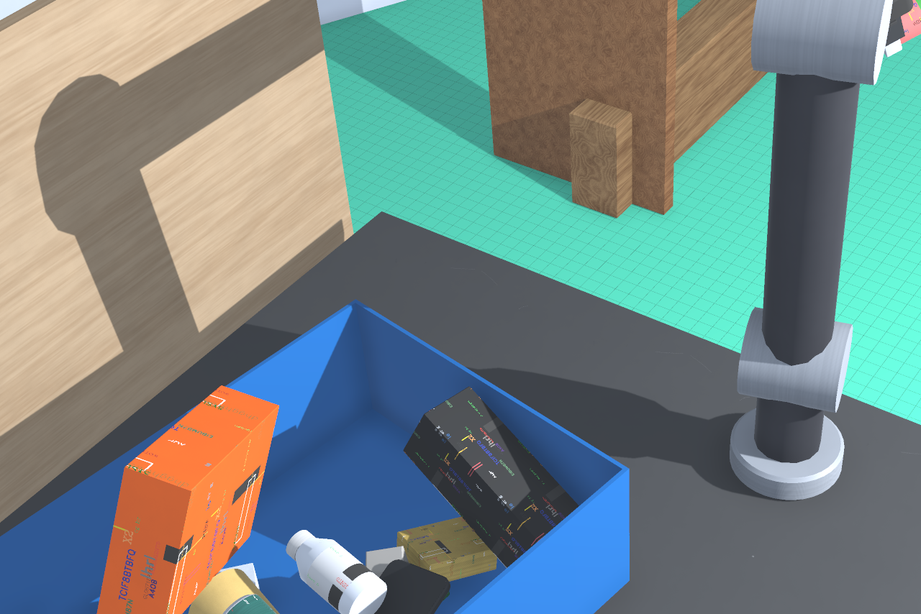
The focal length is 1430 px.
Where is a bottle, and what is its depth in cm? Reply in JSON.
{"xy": [336, 574], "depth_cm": 136.8}
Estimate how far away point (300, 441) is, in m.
1.65
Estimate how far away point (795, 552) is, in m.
1.51
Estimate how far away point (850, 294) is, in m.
2.77
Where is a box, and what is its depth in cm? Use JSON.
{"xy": [488, 475], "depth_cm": 143.9}
